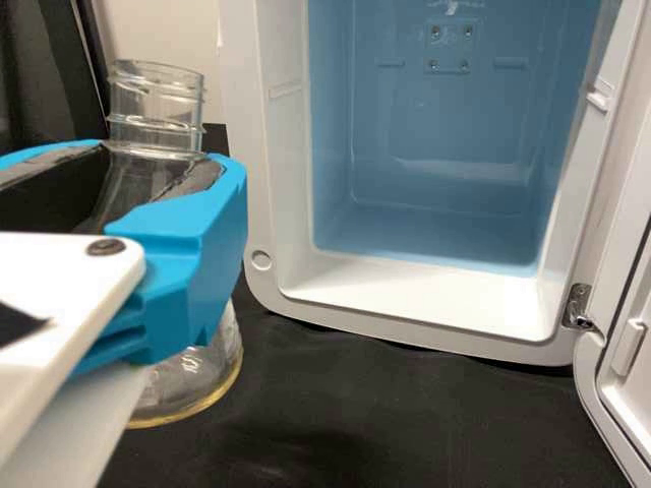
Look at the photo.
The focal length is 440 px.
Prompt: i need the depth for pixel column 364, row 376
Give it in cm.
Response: 31.8

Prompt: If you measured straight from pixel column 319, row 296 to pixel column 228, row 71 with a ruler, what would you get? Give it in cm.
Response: 17.9

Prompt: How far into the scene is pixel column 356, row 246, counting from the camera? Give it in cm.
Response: 42.7

